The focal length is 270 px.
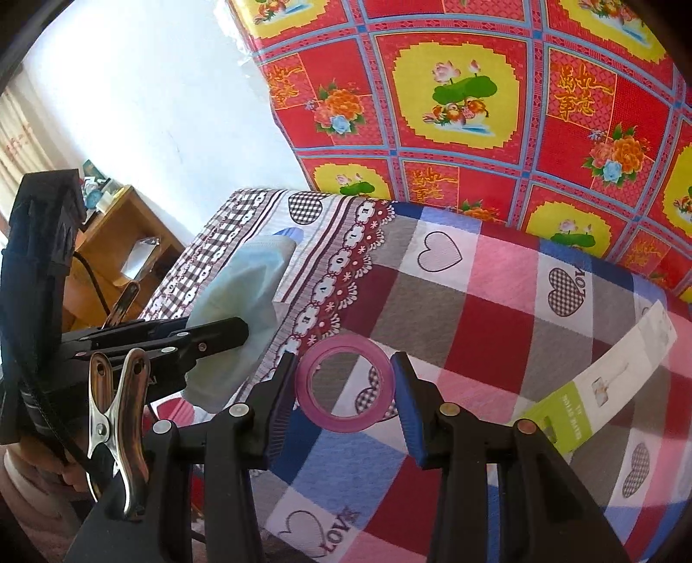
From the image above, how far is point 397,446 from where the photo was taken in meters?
0.19

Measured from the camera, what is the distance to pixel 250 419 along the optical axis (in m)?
0.07

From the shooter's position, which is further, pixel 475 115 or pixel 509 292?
pixel 509 292

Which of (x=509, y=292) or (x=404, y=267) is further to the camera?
(x=404, y=267)

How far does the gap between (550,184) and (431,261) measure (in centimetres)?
16.0

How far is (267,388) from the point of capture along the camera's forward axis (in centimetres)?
8.8

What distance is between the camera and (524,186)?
21.9cm

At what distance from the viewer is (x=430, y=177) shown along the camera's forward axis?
0.28 metres

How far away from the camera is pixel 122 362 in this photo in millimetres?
83

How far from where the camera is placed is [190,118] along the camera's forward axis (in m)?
0.35

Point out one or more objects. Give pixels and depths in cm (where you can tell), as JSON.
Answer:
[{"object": "pink tape ring", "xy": [345, 383]}, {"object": "wooden shelf", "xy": [117, 251]}, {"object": "bed", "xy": [498, 312], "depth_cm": 22.5}, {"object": "white wall", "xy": [152, 108], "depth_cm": 34.6}, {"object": "red flowered cloth", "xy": [498, 108], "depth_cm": 16.6}]

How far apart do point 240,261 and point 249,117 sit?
273mm

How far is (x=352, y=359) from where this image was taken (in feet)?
0.79

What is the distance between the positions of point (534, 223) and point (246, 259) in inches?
11.95

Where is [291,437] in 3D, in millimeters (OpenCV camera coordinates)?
(-51, 134, 214)

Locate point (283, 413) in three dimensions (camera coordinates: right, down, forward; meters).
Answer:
(-0.022, 0.043, 0.084)

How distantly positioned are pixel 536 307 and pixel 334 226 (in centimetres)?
25.9
